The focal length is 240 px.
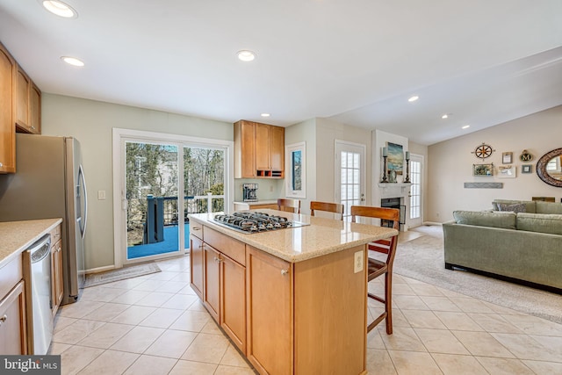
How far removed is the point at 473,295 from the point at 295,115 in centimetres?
334

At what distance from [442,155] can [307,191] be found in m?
5.31

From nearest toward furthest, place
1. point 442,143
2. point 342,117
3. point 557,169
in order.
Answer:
1. point 342,117
2. point 557,169
3. point 442,143

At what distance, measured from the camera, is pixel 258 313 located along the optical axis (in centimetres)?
145

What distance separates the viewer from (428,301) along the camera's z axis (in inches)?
100

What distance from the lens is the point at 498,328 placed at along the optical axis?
2.08 meters

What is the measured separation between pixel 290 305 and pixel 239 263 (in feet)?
1.77

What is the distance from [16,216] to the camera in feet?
7.27

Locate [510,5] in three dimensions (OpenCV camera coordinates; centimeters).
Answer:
(162, -128, 171)

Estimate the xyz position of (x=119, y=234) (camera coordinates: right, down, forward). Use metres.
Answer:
(-2.30, 0.67, 3.47)

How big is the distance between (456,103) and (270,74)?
148 inches

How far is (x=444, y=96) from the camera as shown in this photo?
3982 millimetres

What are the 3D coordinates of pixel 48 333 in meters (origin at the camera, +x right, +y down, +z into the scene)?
(-1.69, 1.06, 1.76)

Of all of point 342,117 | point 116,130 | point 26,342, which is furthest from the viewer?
point 342,117

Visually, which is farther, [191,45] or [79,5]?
[191,45]

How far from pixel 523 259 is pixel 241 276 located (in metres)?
3.32

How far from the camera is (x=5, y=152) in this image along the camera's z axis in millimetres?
2023

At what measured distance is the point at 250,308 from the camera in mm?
1514

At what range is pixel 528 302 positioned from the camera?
2.49 meters

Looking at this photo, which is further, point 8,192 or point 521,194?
point 521,194

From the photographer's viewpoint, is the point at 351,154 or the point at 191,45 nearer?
the point at 191,45

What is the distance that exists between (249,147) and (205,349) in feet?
10.6

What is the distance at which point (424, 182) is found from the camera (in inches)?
296
